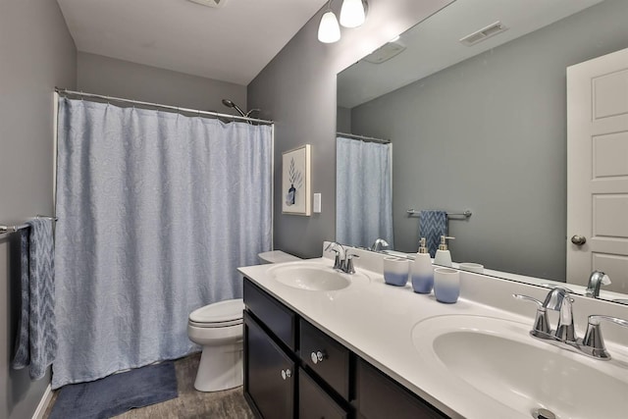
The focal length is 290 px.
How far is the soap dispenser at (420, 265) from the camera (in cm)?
112.1
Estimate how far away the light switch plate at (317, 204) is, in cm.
191.8
